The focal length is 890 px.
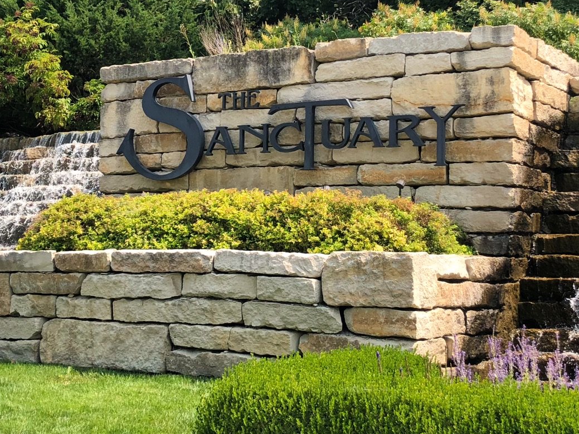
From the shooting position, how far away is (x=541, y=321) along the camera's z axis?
7446 millimetres

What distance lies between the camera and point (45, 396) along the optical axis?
20.2 ft

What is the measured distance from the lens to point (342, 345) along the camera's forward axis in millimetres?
6101

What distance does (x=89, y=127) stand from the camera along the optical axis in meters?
16.7

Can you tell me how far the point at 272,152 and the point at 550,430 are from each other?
5.49 m

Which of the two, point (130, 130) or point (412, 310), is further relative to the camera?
point (130, 130)

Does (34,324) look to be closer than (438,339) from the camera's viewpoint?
No

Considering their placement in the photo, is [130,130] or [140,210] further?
[130,130]

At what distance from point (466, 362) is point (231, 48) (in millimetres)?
7876

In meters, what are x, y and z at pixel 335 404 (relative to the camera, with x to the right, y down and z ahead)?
(0.22, 0.90, 4.29)

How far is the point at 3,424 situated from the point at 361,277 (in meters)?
2.48

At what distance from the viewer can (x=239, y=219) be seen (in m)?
7.20

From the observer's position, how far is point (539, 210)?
8.13 meters

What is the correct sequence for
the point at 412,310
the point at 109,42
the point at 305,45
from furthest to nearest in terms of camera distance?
the point at 109,42 → the point at 305,45 → the point at 412,310

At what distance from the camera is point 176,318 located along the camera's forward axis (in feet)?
22.6

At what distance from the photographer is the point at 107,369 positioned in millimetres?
7107

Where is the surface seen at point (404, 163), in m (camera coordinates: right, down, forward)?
(1.05, -0.49, 8.14)

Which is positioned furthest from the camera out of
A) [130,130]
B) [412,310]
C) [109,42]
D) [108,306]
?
[109,42]

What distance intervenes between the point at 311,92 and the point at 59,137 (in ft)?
17.9

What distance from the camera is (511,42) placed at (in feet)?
25.3

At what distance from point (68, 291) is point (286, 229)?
1949mm

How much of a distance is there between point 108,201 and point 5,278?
1.13 metres

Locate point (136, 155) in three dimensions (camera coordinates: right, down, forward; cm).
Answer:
(-171, -69, 988)
